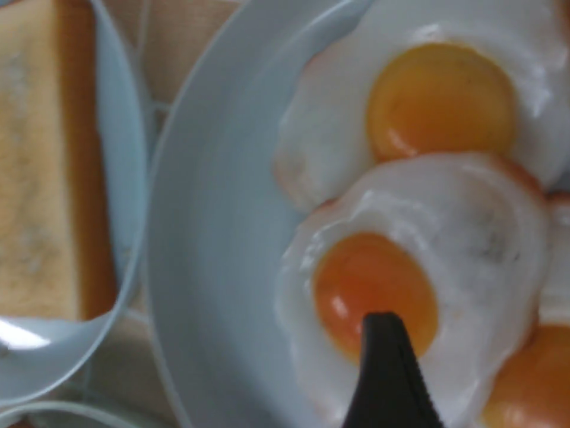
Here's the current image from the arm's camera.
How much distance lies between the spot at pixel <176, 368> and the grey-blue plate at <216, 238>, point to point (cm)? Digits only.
4.4

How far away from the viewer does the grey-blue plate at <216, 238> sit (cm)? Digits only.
17.8

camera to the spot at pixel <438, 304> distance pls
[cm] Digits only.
13.7

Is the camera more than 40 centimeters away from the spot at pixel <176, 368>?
No

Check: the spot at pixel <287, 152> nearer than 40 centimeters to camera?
Yes

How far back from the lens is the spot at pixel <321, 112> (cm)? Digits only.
15.9

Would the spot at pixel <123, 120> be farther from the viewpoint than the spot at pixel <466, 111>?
Yes

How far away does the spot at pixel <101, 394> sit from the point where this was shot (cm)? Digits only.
21.1

